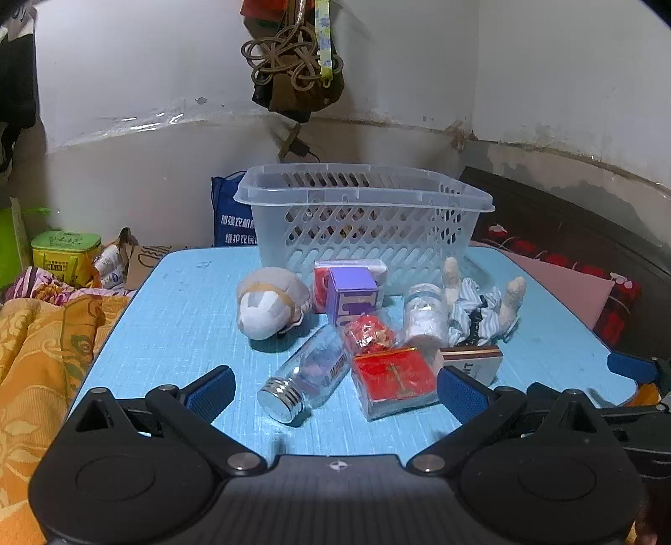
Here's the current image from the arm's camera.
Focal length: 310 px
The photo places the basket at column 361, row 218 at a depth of 11.8 inches.
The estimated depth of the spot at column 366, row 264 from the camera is 12.4 inches.
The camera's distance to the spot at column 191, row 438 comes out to 2.6 inches.
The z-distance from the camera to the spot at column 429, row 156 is 50.0 inches.
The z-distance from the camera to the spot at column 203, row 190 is 39.6 inches.
